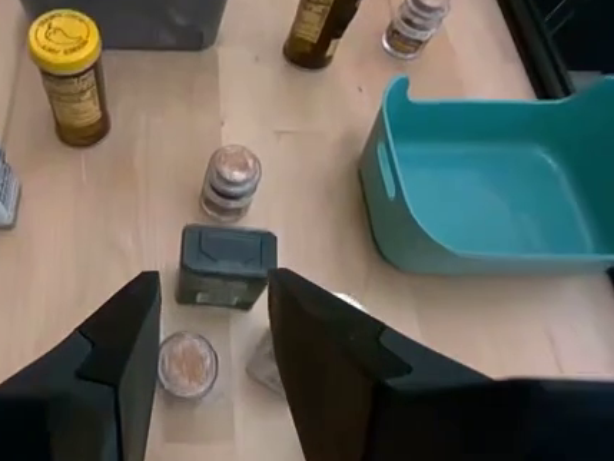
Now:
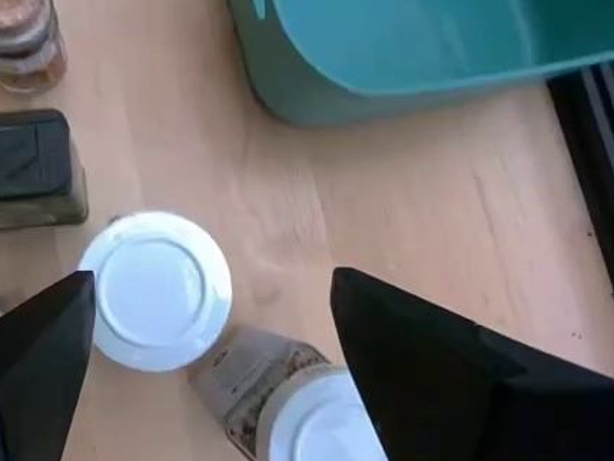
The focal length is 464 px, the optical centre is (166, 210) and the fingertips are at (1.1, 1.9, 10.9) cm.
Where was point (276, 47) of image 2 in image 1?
[398, 216]
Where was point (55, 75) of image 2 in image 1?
[244, 212]
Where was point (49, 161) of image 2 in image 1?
[266, 260]
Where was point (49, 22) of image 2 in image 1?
[256, 182]
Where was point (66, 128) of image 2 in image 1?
[276, 244]
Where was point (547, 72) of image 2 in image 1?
[604, 260]
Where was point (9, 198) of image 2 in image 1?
[237, 276]
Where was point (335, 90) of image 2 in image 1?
[436, 248]
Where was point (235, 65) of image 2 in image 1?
[362, 223]
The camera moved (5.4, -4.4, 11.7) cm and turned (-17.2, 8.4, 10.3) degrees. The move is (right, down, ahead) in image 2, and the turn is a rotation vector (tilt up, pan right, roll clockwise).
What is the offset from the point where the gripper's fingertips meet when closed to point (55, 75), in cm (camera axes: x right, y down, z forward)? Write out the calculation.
Same point in image 1: (244, 212)
Lens distortion: small
Corrected for the turn = (244, 212) rotated by (17.2, -8.4, -10.3) degrees = (163, 61)
Disparity in x = 163 − 55 = 108 px
Pixels from centre = 163 − 166 = -3 px
Depth = (focal length × move right − pixels from centre × move ahead) ÷ disparity = (464 × 5.4 − (-3) × 11.7) ÷ 108 = (2505.6 − (-35.1)) ÷ 108 = 2540.7 ÷ 108 = 23.5 cm
Right of the camera = (x − centre x) × depth ÷ focal length = (55 − 166) × 23.5 ÷ 464 = -5.6 cm
Down from the camera = (y − centre y) × depth ÷ focal length = (75 − 210) × 23.5 ÷ 464 = -6.8 cm
Offset = (right, down, depth) − fingertips = (-5.6, -6.8, 23.5) − (1.1, 1.9, 10.9) = (-6.7, -8.7, 12.6) cm
Between the fingers? no
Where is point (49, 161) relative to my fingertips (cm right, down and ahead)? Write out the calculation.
Same point in image 1: (266, 260)
Lens distortion: small
Corrected for the turn = (266, 260) rotated by (17.2, -8.4, -10.3) degrees = (192, 108)
Disparity in x = 192 − 49 = 143 px
Pixels from centre = 192 − 166 = 26 px
Depth = (focal length × move right − pixels from centre × move ahead) ÷ disparity = (464 × 5.4 − 26 × 11.7) ÷ 143 = (2505.6 − 304.2) ÷ 143 = 2201.4 ÷ 143 = 15.4 cm
Right of the camera = (x − centre x) × depth ÷ focal length = (49 − 166) × 15.4 ÷ 464 = -3.9 cm
Down from the camera = (y − centre y) × depth ÷ focal length = (161 − 210) × 15.4 ÷ 464 = -1.6 cm
Offset = (right, down, depth) − fingertips = (-3.9, -1.6, 15.4) − (1.1, 1.9, 10.9) = (-5.0, -3.5, 4.5) cm
Between the fingers? no
